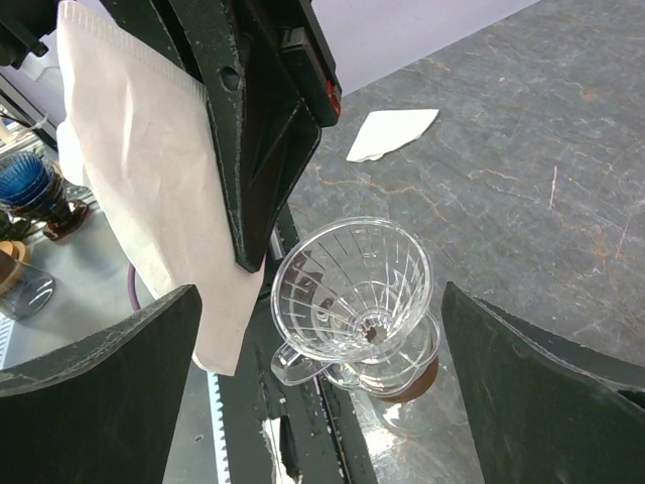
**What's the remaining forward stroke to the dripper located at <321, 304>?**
Something like 8.5 cm.

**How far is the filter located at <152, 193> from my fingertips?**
About 6.6 cm from the filter located at <152, 193>.

